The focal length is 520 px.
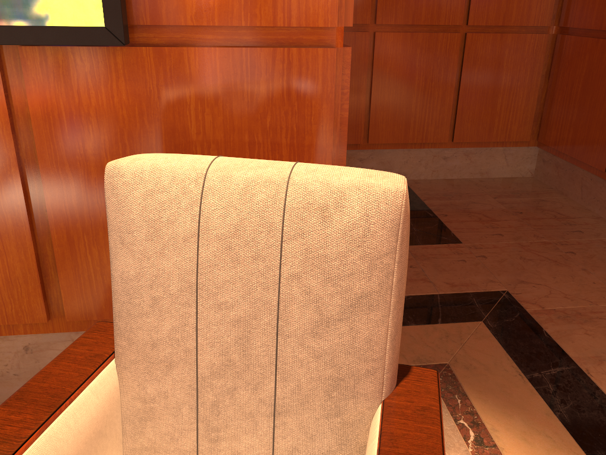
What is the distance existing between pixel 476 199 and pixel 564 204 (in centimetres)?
57

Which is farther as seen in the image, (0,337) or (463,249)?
(463,249)

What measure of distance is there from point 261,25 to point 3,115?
2.17 feet

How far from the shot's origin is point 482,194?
3.63m

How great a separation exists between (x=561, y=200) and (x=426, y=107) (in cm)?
110

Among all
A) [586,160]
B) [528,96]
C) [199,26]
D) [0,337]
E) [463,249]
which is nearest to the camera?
[199,26]

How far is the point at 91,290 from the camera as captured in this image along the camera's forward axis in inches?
57.7

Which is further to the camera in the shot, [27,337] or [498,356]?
[498,356]

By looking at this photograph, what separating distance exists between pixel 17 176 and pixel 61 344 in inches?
21.1

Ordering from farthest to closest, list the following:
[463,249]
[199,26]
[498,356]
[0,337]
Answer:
[463,249], [498,356], [0,337], [199,26]

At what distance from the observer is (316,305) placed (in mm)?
874

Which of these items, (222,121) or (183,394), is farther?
(222,121)

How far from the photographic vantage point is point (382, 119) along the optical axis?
366 cm

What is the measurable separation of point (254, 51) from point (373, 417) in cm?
87

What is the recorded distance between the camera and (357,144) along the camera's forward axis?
3.73m

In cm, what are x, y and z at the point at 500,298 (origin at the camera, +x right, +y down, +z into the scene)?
(89, 41, 236)

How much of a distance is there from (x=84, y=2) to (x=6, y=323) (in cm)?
91

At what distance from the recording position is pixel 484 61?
3.60 metres

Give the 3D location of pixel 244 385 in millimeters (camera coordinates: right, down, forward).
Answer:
(-103, 318, 931)

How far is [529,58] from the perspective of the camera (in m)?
3.63

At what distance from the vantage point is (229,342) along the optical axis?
36.1 inches

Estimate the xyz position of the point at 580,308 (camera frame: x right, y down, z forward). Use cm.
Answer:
(121, 44, 229)

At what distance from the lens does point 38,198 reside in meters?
1.37
